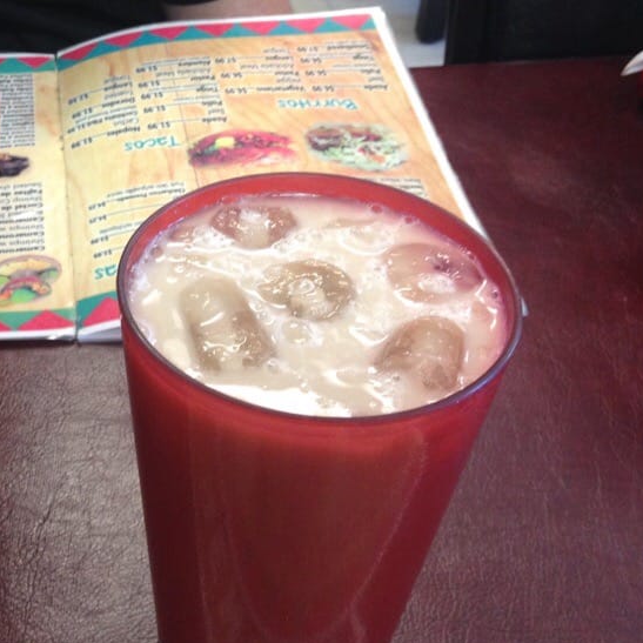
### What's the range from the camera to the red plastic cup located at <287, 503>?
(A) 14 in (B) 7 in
(A)

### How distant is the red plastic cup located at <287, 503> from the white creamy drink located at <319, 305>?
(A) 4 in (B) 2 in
(B)

